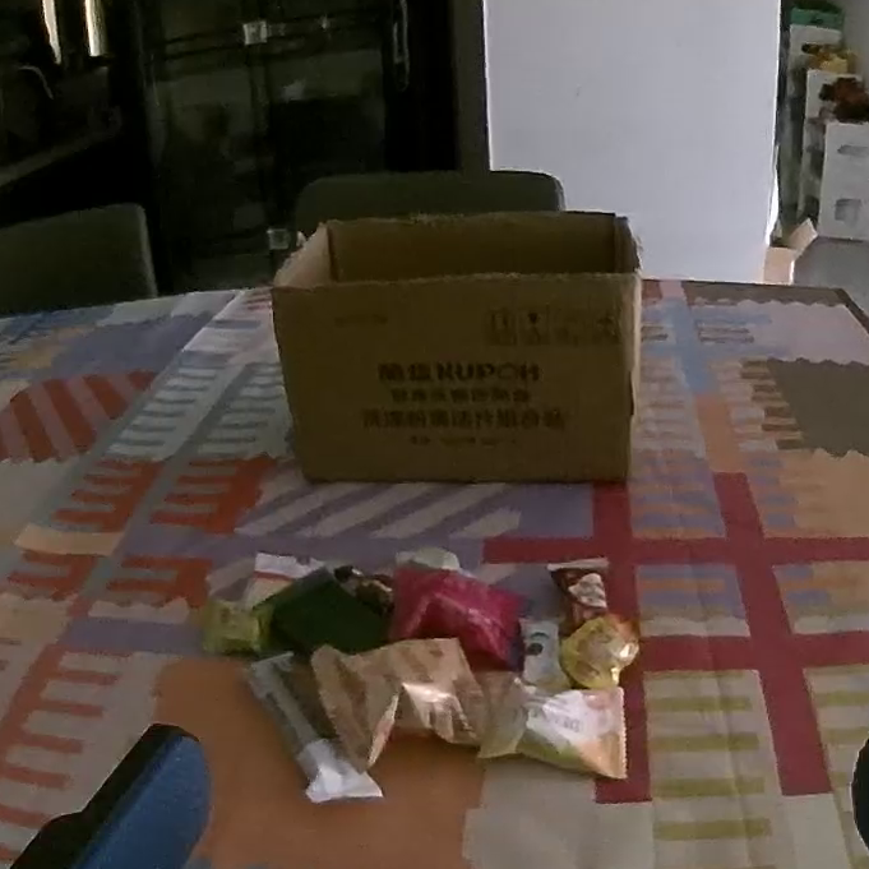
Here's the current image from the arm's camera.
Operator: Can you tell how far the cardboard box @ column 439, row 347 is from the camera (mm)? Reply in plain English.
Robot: Approximately 485mm.
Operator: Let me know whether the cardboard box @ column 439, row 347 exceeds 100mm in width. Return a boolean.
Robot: True
